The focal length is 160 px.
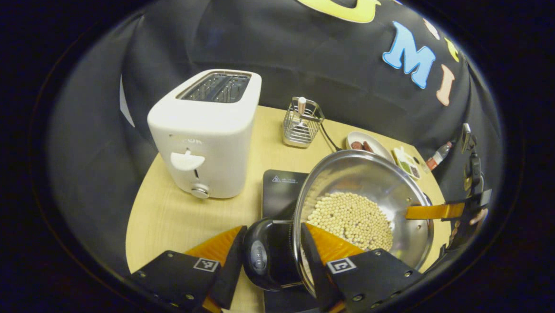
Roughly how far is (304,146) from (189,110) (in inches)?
12.16

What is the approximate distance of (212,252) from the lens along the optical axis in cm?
7.8

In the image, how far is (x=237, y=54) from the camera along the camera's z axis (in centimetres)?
35.3

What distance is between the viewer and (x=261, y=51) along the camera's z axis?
359 millimetres

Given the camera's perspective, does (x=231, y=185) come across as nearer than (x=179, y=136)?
No

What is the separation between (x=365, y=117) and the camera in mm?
583

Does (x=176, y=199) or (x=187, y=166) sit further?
(x=176, y=199)

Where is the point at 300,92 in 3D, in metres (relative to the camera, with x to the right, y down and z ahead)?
(0.081, -0.257, 0.490)

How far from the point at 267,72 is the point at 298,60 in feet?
0.36

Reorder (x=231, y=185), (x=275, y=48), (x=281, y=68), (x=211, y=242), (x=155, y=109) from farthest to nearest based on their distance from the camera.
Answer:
1. (x=281, y=68)
2. (x=275, y=48)
3. (x=231, y=185)
4. (x=155, y=109)
5. (x=211, y=242)

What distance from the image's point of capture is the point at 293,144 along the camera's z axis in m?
0.38

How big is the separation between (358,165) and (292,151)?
186 mm

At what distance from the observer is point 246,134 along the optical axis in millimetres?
154

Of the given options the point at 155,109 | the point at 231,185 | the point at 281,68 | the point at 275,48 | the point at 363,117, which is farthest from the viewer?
the point at 363,117

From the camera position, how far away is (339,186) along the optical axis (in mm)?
238

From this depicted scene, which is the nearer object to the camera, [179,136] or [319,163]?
[179,136]

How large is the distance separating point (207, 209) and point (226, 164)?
4.68 inches

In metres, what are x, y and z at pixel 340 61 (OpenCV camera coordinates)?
(0.218, -0.369, 0.394)

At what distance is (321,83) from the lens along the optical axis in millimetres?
464

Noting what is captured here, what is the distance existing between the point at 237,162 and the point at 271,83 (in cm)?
39.8

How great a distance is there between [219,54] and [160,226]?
0.52 m

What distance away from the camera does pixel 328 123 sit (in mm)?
547

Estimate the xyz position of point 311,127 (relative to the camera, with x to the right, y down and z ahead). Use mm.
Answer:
(84, -81, 363)
